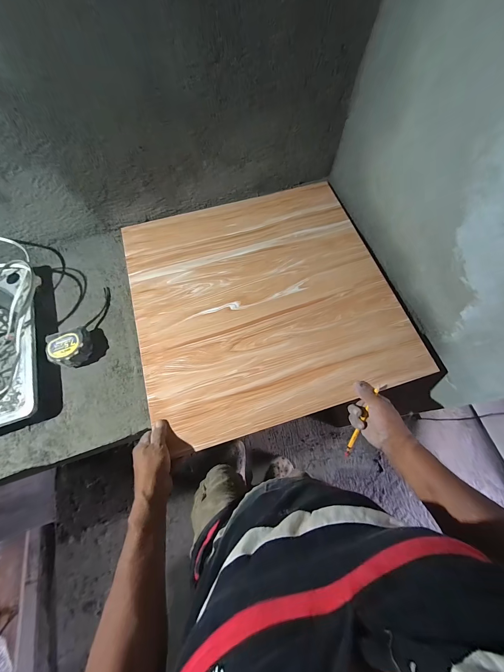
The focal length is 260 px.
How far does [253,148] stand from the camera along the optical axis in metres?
0.663

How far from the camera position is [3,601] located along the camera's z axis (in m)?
1.138

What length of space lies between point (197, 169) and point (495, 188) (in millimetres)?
605

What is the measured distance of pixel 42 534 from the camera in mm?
1269

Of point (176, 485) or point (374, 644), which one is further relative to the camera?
point (176, 485)

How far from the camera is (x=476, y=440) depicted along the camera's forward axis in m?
1.426

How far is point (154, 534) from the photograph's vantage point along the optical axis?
0.388 meters

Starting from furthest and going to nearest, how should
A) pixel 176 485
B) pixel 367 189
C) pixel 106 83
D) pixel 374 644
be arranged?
pixel 176 485
pixel 367 189
pixel 106 83
pixel 374 644

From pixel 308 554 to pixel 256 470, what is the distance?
3.792 feet

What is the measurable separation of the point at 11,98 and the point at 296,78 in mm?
538

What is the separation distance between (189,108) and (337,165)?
1.416 ft

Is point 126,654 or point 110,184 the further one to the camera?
point 110,184

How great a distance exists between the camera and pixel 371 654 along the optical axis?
166 mm

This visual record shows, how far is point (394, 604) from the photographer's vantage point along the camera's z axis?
0.613 ft

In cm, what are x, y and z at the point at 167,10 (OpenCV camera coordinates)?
(-13.6, -52.0, 41.6)

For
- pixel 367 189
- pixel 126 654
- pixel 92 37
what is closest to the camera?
pixel 126 654

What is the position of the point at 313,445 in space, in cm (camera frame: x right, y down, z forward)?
(32.9, 58.8, 140.2)

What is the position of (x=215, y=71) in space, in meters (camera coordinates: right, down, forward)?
(-0.069, -0.504, 0.495)

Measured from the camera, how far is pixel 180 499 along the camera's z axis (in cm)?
131.6

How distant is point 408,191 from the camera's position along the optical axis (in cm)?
54.2

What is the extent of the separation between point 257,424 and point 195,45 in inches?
27.54

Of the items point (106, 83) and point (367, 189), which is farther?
point (367, 189)

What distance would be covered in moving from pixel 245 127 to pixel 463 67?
16.08 inches
